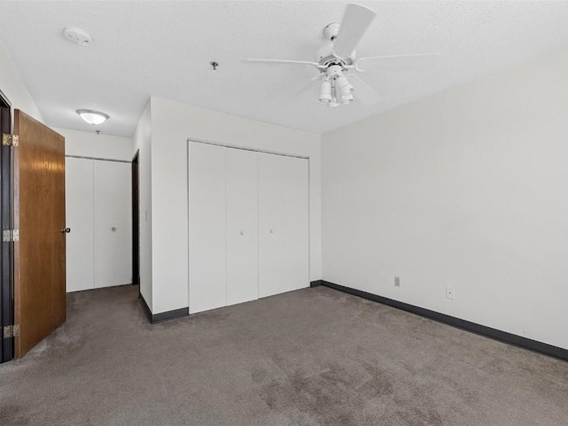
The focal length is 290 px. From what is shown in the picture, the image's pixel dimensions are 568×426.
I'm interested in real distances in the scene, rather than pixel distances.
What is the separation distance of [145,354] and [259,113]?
2772 mm

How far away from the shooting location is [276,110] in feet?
11.3

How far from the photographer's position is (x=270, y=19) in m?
1.83

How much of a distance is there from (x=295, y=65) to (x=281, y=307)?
2608mm

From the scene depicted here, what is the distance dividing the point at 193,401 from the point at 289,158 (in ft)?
10.4

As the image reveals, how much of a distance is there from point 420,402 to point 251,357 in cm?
123

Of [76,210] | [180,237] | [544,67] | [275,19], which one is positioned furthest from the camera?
[76,210]

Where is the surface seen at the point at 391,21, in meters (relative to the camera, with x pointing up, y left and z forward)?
(1.22, -0.69, 1.82)

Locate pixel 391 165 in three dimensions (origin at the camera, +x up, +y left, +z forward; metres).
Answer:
(0.57, -1.29, 3.42)

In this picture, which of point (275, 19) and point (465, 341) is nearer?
point (275, 19)

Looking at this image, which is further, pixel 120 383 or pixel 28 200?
pixel 28 200

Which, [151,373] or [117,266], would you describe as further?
[117,266]

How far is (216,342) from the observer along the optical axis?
258cm

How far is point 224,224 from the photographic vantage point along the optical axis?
3578 mm

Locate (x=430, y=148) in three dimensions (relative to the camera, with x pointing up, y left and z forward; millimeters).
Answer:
(689, -1561, 3033)

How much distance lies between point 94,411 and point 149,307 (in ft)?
5.09

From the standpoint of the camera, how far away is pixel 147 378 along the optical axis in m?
2.04

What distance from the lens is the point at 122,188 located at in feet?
15.1

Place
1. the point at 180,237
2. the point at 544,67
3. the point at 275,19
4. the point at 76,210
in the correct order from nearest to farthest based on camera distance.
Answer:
the point at 275,19, the point at 544,67, the point at 180,237, the point at 76,210

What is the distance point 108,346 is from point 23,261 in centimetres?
96

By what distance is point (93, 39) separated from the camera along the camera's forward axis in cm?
207

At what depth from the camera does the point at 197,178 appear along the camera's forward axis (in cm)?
337

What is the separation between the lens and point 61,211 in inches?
122
